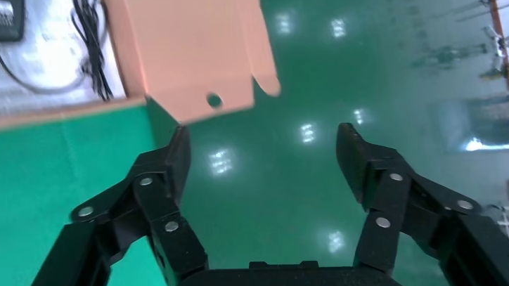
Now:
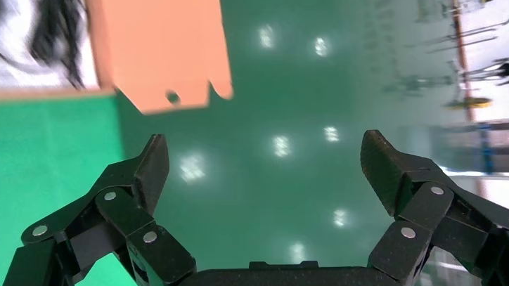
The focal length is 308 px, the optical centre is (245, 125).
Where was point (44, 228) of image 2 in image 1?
on the gripper
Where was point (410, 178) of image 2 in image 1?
on the gripper
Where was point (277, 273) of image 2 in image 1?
on the gripper
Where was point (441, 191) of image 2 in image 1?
on the gripper
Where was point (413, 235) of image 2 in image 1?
on the gripper
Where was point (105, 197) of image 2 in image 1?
on the gripper
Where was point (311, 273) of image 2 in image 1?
on the gripper
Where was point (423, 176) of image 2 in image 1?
on the gripper
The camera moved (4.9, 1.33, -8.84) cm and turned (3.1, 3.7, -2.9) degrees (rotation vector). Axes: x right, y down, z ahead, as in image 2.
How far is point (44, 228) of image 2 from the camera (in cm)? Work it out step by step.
Same point in image 1: it moves with the camera, so can't triangulate
Depth by eye ≈ 8.8 cm
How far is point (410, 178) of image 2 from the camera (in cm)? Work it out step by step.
Same point in image 1: it moves with the camera, so can't triangulate
Depth by eye ≈ 10.8 cm
